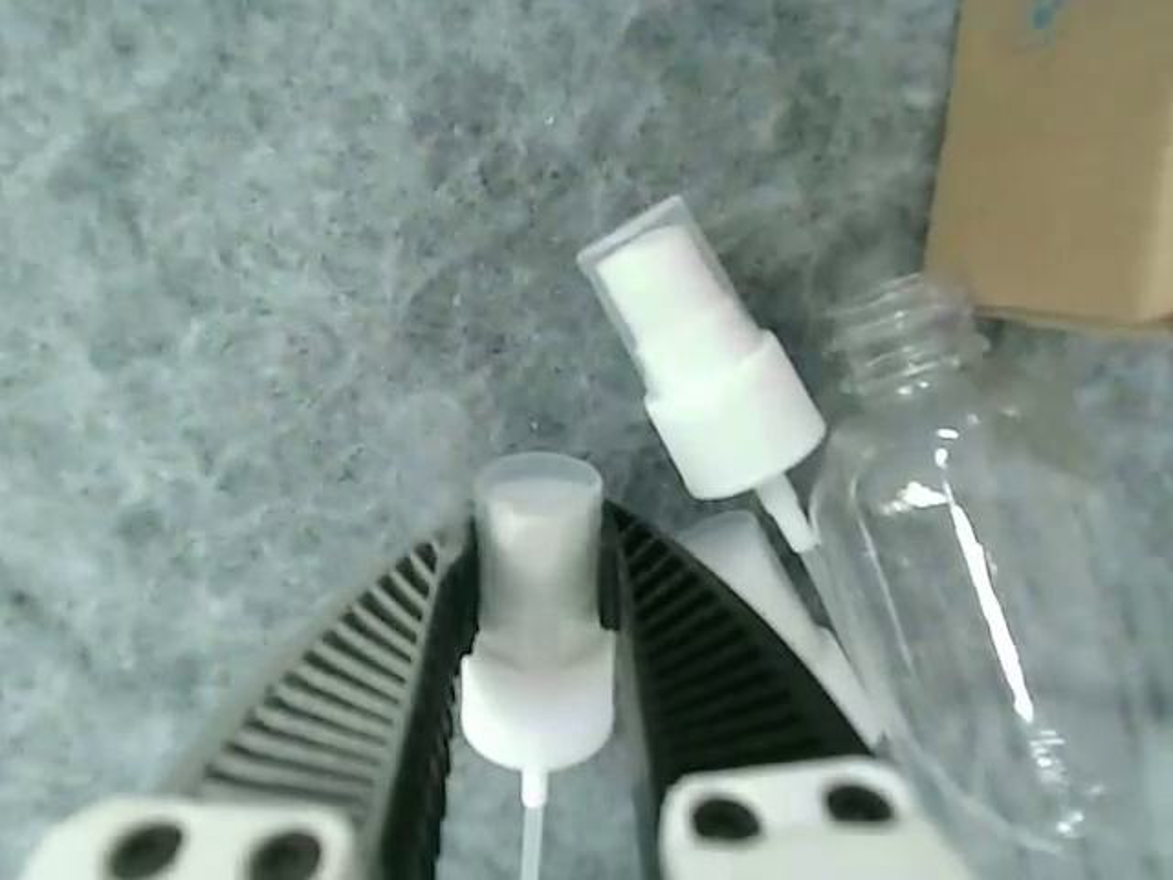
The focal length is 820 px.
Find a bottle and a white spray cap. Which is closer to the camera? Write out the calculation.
Bottle: pixel (959, 514), depth ≈ 14.2 cm
White spray cap: pixel (735, 417), depth ≈ 11.8 cm
Compare the depths: 11.8 < 14.2
Closer: white spray cap
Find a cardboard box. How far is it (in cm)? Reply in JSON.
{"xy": [1052, 206], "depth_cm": 9.8}
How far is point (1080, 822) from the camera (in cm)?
15.2
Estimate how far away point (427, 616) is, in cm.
10.6
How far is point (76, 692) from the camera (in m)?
0.142
